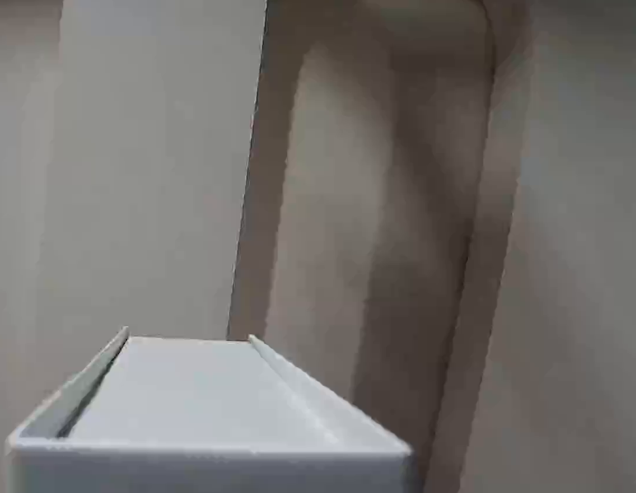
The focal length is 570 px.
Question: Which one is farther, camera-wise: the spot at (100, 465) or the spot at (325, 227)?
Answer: spot at (325, 227)

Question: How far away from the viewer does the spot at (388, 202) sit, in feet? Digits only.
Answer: 6.0

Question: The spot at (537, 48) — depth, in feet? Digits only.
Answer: 5.7

